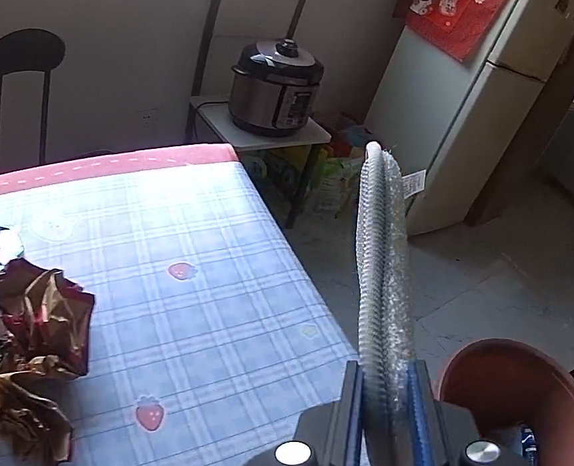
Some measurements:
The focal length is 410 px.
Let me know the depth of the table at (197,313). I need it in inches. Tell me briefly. Along the camera's viewing axis, the table at (197,313) is 15.3in out.
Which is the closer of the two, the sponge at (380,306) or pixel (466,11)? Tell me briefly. Depth-wise, of the sponge at (380,306) and pixel (466,11), the nearer is the sponge at (380,306).
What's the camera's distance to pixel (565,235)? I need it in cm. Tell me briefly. The distance between the lens and pixel (565,235) is 228.5cm.
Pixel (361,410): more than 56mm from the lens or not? yes
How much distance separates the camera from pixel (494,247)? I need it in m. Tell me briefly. Relative to the camera, pixel (494,247) sits at a depth of 1.939m.
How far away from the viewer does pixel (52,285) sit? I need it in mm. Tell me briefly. Seen from the camera, pixel (52,285) lies at a depth of 305mm.
